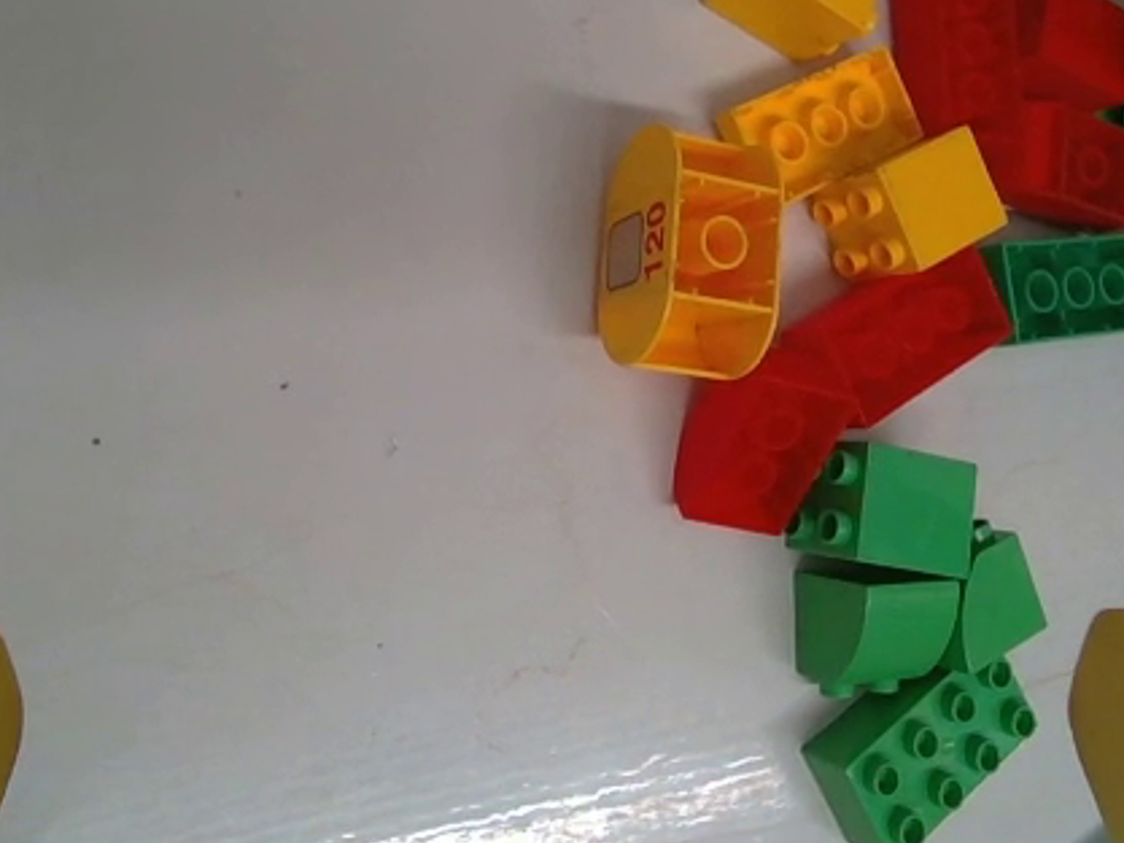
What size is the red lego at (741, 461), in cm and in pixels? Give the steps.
Real size: about 5.3 cm
Opposite edges: (705, 522), (806, 353)
Apparent size = sqrt((806 - 705)^2 + (522 - 353)^2) = 197 px
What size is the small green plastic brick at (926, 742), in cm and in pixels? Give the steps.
Real size: about 6.4 cm
Opposite edges: (836, 817), (1011, 673)
Apparent size = sqrt((1011 - 836)^2 + (817 - 673)^2) = 227 px
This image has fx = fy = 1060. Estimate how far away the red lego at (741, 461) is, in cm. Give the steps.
Depth = focal length * real size / apparent size = 1060 * 5.3 / 197 = 28.5 cm
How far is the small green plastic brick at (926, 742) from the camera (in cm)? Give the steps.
Depth = focal length * real size / apparent size = 1060 * 6.4 / 227 = 29.9 cm
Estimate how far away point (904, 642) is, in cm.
28.0
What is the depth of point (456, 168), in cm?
28.0
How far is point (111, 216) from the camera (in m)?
0.246
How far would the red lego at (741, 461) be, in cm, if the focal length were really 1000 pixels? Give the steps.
Depth = focal length * real size / apparent size = 1000 * 5.3 / 197 = 26.9 cm
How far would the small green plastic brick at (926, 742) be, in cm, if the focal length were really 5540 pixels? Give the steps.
Depth = focal length * real size / apparent size = 5540 * 6.4 / 227 = 156.2 cm
